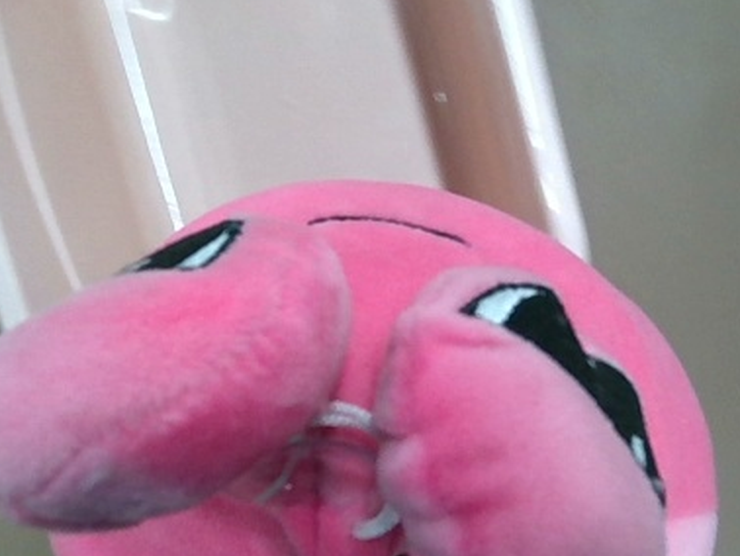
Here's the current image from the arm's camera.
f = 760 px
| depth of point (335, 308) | 13.0 centimetres |
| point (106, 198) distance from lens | 42.5 centimetres |
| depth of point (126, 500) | 10.6 centimetres |
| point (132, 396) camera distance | 10.7 centimetres |
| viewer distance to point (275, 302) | 12.2 centimetres |
